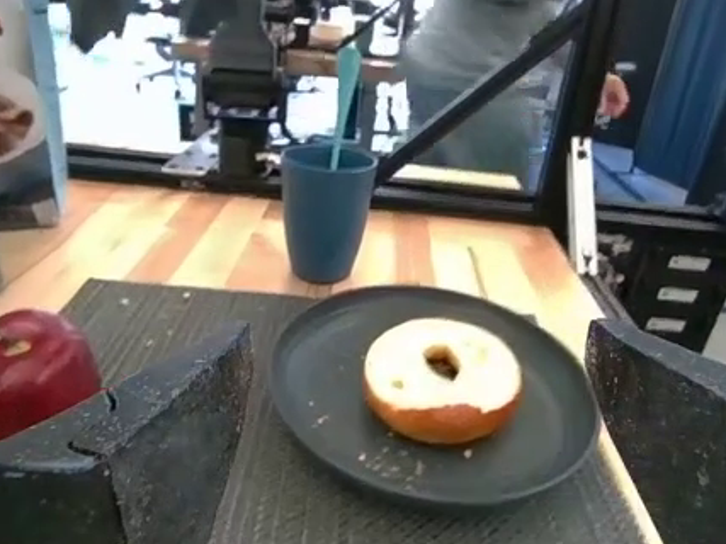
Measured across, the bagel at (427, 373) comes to 0.09 m.
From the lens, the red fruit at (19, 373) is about 0.22 m away.
